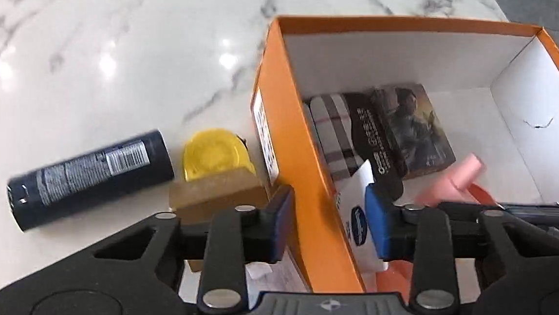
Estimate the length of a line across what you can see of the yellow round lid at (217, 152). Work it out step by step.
Actual size ≈ 5.2 cm
Edge pixels: (181, 156), (248, 150)
Size in the image = √((248 − 181)² + (156 − 150)²) = 67 px
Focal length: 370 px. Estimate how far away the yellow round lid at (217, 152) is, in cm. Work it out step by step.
Distance from the camera = focal length × actual size / size in the image = 370 × 5.2 / 67 = 28.7 cm
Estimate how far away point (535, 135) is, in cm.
36.6
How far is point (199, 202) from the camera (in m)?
0.191
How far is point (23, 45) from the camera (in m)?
0.272
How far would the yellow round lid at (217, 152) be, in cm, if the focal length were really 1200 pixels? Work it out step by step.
Distance from the camera = focal length × actual size / size in the image = 1200 × 5.2 / 67 = 93.1 cm
